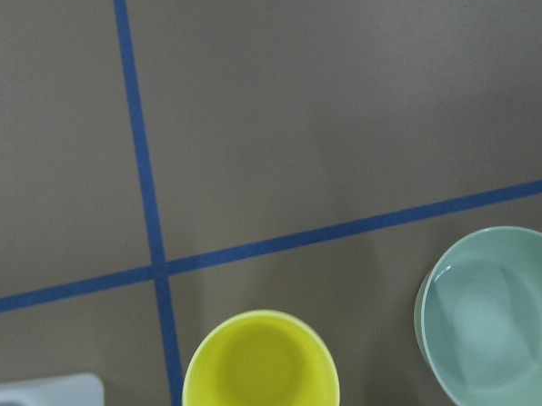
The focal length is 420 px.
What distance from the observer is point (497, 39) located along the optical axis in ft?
1.135

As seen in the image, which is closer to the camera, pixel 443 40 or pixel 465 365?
pixel 465 365

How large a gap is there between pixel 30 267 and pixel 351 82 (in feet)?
0.890

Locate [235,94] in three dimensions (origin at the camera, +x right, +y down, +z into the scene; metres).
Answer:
(-0.028, -0.084, 0.327)

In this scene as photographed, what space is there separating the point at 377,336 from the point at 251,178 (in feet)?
0.467

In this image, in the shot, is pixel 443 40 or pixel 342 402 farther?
pixel 443 40

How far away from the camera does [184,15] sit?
1.119ft

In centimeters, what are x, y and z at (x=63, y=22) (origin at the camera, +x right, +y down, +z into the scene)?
(-16.5, -14.4, 33.6)

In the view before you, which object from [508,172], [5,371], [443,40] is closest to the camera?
[5,371]

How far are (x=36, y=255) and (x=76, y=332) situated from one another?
61mm

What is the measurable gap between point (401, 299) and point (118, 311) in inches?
7.68

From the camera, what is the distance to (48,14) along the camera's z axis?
0.338 meters

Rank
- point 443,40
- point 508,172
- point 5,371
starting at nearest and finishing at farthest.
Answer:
point 5,371 < point 508,172 < point 443,40

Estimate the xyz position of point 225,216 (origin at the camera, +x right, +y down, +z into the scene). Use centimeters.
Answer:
(-3.3, 1.0, 30.5)

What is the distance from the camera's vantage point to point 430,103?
331 millimetres

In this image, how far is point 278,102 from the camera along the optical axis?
327 millimetres

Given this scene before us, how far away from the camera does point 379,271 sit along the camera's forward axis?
30.0 cm

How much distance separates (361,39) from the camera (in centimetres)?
34.2

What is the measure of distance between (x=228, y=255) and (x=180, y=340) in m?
0.065

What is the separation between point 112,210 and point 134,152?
0.046 metres

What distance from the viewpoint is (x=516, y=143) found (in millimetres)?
325

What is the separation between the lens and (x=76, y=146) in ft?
1.027

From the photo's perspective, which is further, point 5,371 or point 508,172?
point 508,172
